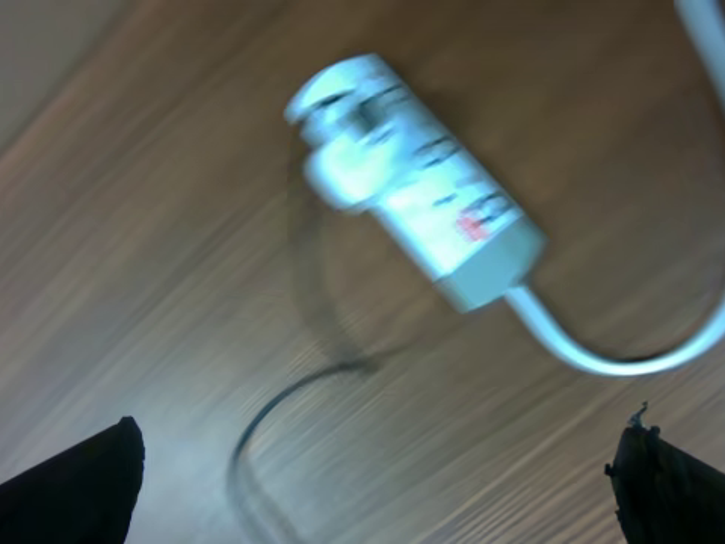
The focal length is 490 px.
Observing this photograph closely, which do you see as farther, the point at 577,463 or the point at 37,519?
the point at 577,463

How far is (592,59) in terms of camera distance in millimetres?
335

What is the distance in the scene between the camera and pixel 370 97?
35.2 centimetres

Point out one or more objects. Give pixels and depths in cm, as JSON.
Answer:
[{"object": "socket", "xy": [414, 188], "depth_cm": 33.6}]

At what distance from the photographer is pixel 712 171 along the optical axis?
12.11 inches

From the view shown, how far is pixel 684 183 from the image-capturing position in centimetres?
31.1

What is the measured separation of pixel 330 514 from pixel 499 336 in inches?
7.07

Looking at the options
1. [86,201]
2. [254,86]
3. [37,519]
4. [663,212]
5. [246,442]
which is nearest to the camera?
[37,519]

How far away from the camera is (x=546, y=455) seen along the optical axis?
321 millimetres

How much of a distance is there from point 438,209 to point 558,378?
139 mm

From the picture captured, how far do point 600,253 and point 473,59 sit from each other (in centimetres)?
16.8

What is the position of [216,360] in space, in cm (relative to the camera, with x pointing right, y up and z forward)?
(-11.7, -7.1, 39.7)

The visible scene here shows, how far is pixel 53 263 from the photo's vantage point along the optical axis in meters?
0.45

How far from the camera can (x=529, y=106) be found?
0.34m

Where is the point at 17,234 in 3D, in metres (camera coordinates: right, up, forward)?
(-0.325, 0.035, 0.468)

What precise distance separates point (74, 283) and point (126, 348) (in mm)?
81

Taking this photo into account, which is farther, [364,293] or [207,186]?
[207,186]

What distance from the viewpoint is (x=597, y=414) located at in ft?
1.03
